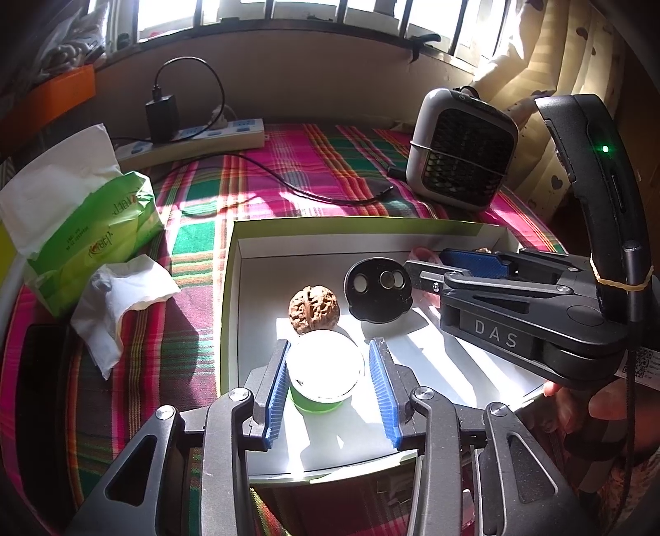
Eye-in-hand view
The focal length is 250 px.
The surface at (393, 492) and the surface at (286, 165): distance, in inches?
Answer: 12.4 in
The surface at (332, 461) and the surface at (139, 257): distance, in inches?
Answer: 7.6 in
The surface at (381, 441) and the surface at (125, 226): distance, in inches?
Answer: 8.8 in
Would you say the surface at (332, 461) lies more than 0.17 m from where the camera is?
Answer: nope
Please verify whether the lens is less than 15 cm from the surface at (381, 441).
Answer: yep
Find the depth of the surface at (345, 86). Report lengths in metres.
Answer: 0.406 m
